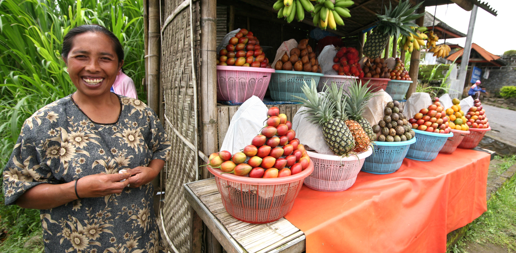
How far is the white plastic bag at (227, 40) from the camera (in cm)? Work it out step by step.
Edge pixels: (238, 28), (217, 53)
Real size ≈ 30.6 cm
Size in the image = √((238 − 217)² + (53 − 28)²) = 33 px
Focal length ≈ 230 px
Depth = focal length × real size / size in the image = 230 × 30.6 / 33 = 213.3 cm
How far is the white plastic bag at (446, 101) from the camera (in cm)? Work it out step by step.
Edge pixels: (442, 94), (450, 107)
Real size ≈ 21.8 cm
Size in the image = √((450 − 442)² + (107 − 94)²) = 15 px
Depth = focal length × real size / size in the image = 230 × 21.8 / 15 = 334.3 cm
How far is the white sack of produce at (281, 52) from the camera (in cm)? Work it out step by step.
Edge pixels: (294, 39), (272, 68)
Real size ≈ 38.5 cm
Size in the image = √((294 − 272)² + (68 − 39)²) = 36 px
Depth = focal length × real size / size in the image = 230 × 38.5 / 36 = 246.0 cm
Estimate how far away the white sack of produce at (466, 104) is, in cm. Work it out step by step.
Edge pixels: (461, 109), (473, 99)
Real size ≈ 25.3 cm
Size in the image = √((473 − 461)² + (109 − 99)²) = 16 px
Depth = focal length × real size / size in the image = 230 × 25.3 / 16 = 363.7 cm
